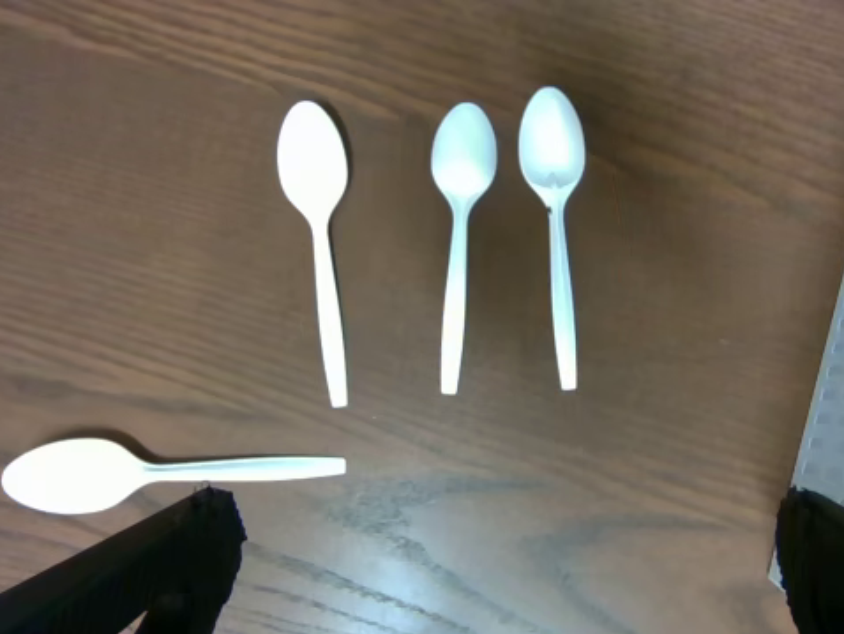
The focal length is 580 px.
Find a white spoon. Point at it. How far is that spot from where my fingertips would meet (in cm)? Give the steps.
Where the fingertips would meet: at (496, 521), depth ≈ 9.5 cm
White spoon: at (76, 475), depth ≈ 30.0 cm
Ahead = object depth - fingertip depth = 30.0 - 9.5 = 20.5 cm
Right of the fingertips ≈ -22.4 cm
Down from the fingertips ≈ 4.9 cm
Distance = sqrt(ahead^2 + right^2 + down^2) = sqrt(20.5^2 + (-22.4)^2 + 4.9^2) = 30.8 cm
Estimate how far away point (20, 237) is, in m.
0.319
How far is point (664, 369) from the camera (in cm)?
32.1
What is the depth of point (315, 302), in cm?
31.9
